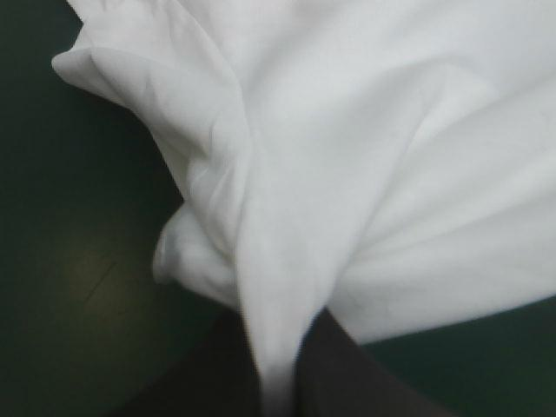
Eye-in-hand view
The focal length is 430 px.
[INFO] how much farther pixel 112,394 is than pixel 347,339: 0.153 metres.
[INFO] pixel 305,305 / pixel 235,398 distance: 0.035 metres.
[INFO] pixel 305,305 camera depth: 0.094 metres.
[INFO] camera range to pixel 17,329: 0.236 metres.
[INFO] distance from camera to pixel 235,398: 0.062 metres.
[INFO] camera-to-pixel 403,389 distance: 0.065 metres.
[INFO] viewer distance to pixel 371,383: 0.067 metres.
